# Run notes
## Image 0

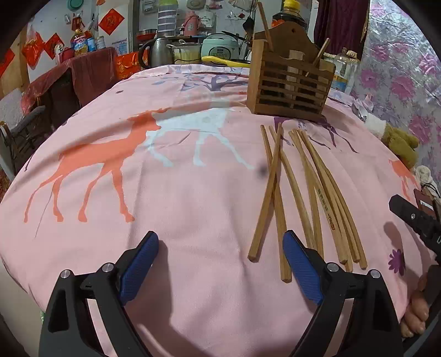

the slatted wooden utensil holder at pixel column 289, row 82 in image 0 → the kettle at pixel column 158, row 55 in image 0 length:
885 mm
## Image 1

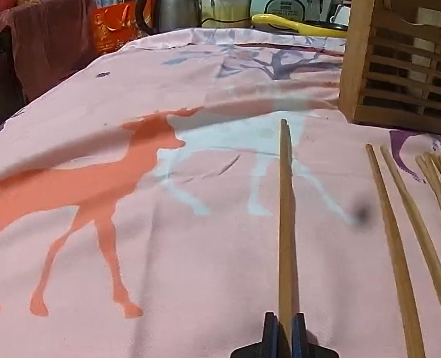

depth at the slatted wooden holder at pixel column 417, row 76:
244 mm
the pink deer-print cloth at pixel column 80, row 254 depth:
156 mm
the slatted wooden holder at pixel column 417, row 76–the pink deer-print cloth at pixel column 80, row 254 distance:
306 mm
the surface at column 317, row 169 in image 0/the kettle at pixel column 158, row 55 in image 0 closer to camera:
the surface at column 317, row 169 in image 0
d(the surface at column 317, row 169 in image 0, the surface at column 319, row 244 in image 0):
106 mm
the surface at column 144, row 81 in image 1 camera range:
392 mm
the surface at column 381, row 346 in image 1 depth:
104 mm
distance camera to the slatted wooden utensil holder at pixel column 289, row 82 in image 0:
228 mm
